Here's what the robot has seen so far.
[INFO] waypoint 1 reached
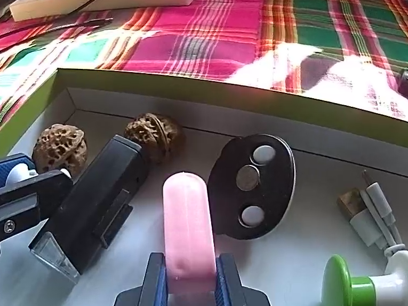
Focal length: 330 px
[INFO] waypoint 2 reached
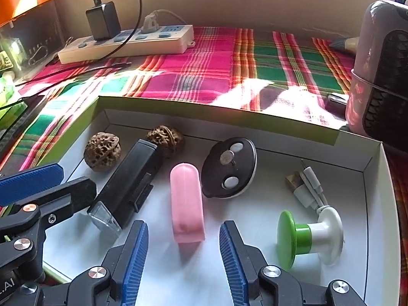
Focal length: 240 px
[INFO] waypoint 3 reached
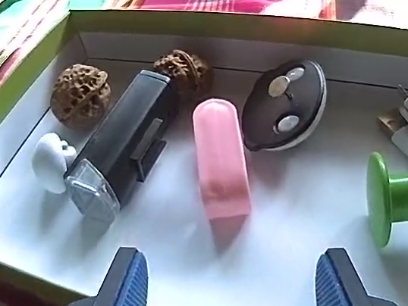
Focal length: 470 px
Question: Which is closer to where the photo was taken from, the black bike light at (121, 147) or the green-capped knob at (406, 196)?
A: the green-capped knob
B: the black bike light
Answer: A

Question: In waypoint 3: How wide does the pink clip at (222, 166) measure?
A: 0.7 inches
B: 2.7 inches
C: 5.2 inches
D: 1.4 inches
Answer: A

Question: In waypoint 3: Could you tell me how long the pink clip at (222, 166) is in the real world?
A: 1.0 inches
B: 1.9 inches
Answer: B

